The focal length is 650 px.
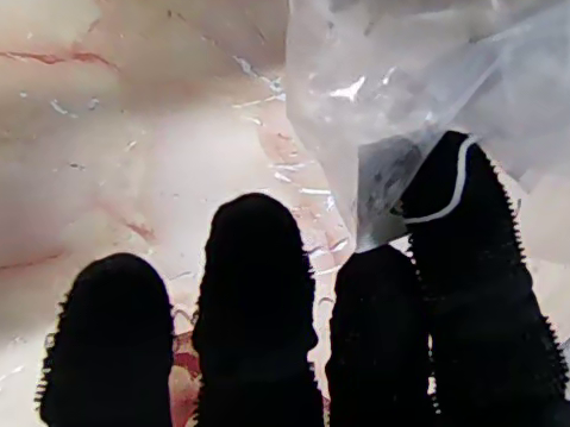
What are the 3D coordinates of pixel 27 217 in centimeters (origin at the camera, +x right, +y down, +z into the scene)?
(-8.3, 0.1, 22.6)

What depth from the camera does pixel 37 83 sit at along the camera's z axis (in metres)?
0.214

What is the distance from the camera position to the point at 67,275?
0.243 m

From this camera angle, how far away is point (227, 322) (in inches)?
4.78

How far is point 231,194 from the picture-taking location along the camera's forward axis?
28.6 centimetres

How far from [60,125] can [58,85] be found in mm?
13

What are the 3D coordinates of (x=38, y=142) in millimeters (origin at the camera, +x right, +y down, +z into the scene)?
(-77, -23, 221)

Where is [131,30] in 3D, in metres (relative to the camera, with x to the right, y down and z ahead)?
(-0.050, -0.062, 0.230)

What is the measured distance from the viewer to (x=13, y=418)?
24.8cm

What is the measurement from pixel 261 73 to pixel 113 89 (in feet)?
0.224

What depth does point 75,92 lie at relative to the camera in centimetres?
22.4

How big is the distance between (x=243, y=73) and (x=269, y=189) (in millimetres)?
57

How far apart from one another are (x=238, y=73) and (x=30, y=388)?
0.469 feet

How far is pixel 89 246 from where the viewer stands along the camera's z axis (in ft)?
0.805

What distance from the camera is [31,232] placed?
229 millimetres

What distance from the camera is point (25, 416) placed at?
0.826ft
